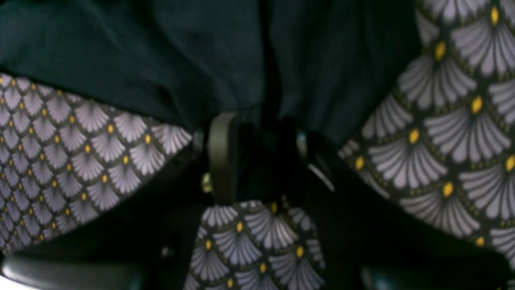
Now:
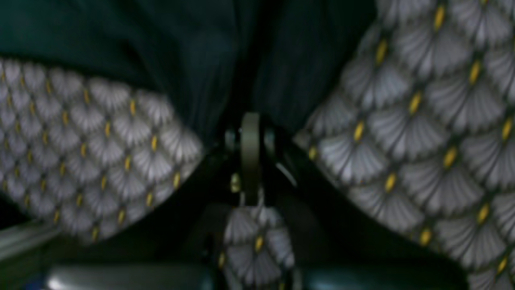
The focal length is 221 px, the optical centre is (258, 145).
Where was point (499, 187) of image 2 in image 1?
out of view
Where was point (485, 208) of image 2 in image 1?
out of view
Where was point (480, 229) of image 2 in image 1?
out of view
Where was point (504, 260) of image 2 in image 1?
out of view
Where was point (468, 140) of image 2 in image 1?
out of view
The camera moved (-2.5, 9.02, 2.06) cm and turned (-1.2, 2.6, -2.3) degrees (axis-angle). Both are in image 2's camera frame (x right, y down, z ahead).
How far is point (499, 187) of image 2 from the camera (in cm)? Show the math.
In image 1: out of view, so can't triangulate
Depth by eye ≈ 9.6 cm
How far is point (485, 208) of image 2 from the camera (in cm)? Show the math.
In image 1: out of view, so can't triangulate
Depth by eye ≈ 9.7 cm
